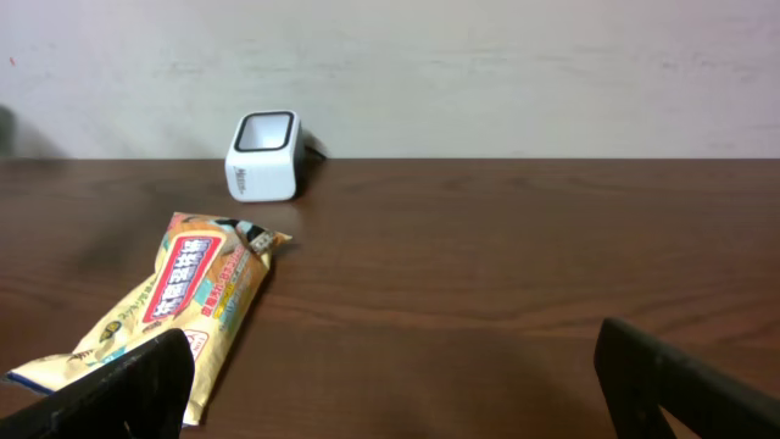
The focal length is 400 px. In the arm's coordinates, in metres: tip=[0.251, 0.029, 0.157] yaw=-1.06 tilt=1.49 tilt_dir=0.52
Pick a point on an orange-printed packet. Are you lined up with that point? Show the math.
Orange-printed packet: at (193, 298)
Going straight down, the gripper lands: below the image
Error right in the image ≈ -0.156 m
Error up in the image ≈ 0.167 m
Image right, in the arm's axes = (cos(yaw), sin(yaw)) = (cos(-1.06), sin(-1.06)) = (0.489, -0.872)
Image up, in the arm's axes = (-sin(yaw), cos(yaw)) = (0.872, 0.489)
Move = error right * image right + error up * image up = -0.156 * (0.489, -0.872) + 0.167 * (0.872, 0.489) = (0.069, 0.218) m
Goal = tip + move = (0.251, 0.029) + (0.069, 0.218) = (0.320, 0.247) m
Distance to move = sqrt(0.069^2 + 0.218^2) = 0.229 m
Lined up (within 0.02 m)? 0.229 >= 0.02, so no
